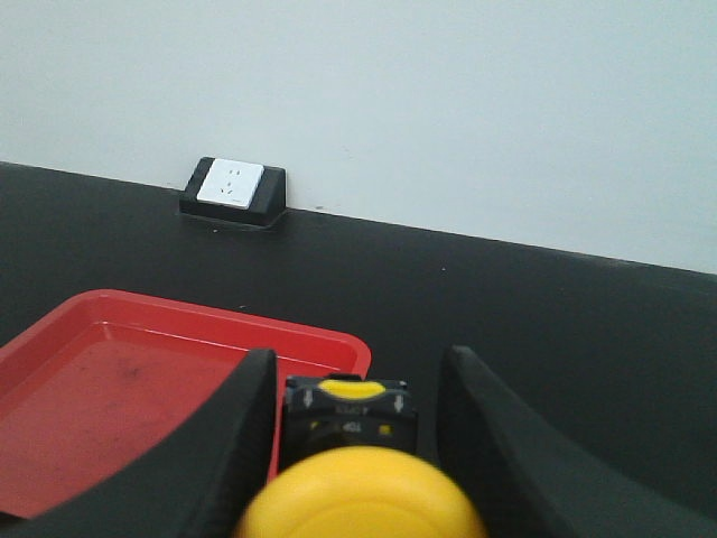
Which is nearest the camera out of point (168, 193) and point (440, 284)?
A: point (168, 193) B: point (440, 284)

B

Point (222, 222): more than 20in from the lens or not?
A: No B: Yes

B

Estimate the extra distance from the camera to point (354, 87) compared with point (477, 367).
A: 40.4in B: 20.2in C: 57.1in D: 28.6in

D

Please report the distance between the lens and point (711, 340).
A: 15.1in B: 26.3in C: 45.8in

B

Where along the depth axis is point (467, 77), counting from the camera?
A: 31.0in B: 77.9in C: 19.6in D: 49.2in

A

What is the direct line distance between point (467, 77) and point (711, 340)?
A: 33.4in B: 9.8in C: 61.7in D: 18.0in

D

